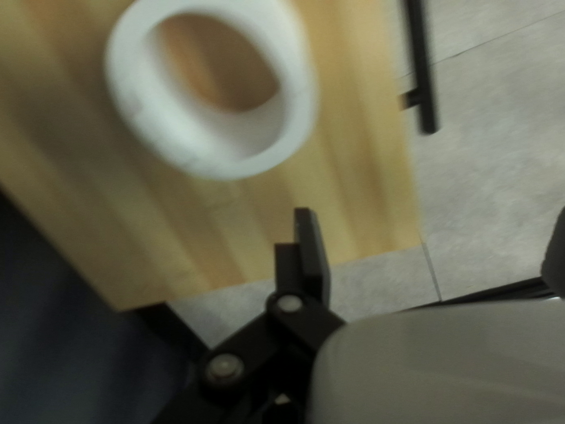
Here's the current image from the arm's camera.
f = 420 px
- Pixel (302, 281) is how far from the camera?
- 112 mm
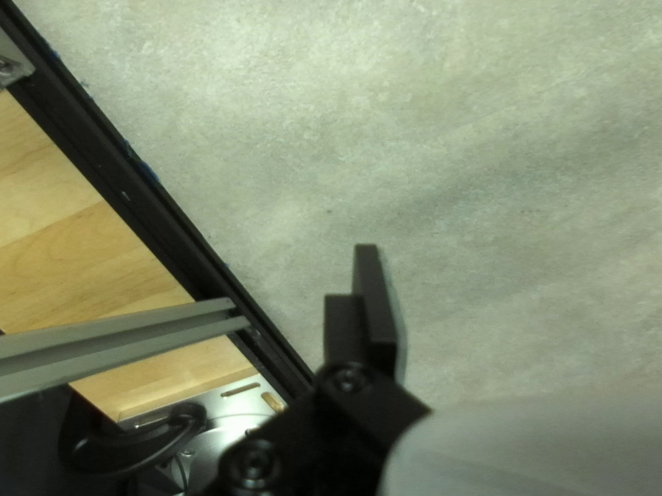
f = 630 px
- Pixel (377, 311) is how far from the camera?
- 120 mm
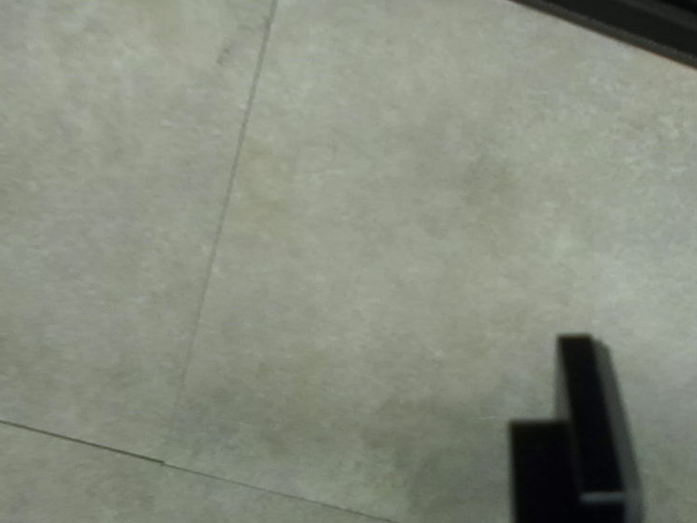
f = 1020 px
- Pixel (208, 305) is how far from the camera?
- 311 mm
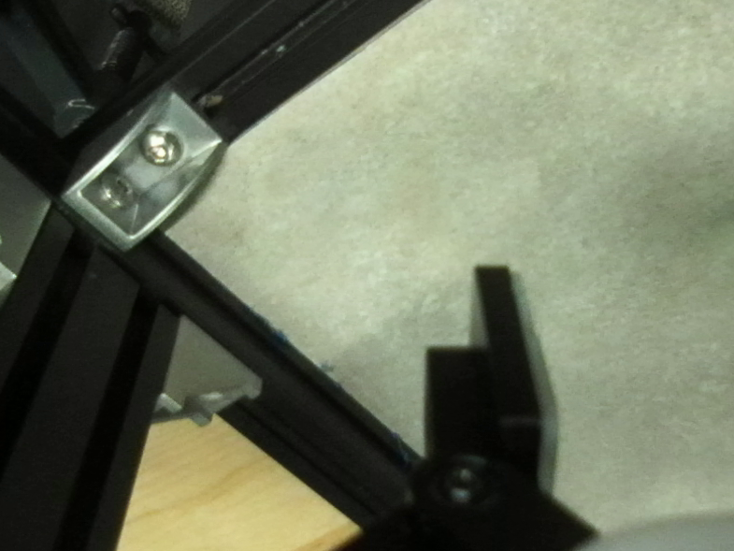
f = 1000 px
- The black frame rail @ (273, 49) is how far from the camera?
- 218 mm
